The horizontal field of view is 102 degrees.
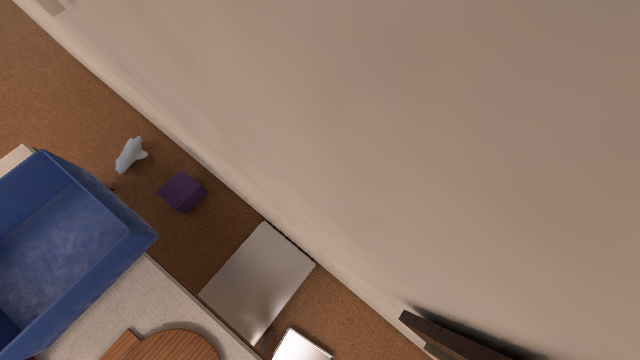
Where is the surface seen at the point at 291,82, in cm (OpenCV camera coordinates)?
(-2.4, -8.1, 21.7)

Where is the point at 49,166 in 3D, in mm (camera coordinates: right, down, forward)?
(-1363, -68, 1313)

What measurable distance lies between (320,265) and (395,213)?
205.5cm

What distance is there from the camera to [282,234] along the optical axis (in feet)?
7.423

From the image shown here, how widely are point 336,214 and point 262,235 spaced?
1.827 metres

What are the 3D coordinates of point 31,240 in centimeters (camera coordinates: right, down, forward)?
(-151.7, 31.8, 136.9)

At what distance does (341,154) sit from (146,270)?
1.570 meters

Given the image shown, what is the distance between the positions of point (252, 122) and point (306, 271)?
1.942 m

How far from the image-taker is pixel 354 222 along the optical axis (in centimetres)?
43.0

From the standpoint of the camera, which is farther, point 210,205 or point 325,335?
point 210,205

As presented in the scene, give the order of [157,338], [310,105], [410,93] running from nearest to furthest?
[410,93], [310,105], [157,338]

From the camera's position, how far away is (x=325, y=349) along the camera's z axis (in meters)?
2.044

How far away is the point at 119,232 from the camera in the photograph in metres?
1.423

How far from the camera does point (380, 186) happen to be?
0.850 feet

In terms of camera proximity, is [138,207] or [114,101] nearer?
[138,207]

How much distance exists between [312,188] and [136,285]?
1442mm

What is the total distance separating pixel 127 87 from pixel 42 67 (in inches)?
86.58

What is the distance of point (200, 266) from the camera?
6.973 feet

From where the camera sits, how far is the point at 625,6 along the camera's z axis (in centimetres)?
7.1

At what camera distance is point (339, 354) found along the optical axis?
2.043m

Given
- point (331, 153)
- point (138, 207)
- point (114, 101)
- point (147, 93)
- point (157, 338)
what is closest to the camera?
point (331, 153)

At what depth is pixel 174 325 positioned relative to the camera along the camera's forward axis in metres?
1.339

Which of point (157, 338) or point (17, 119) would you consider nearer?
point (157, 338)
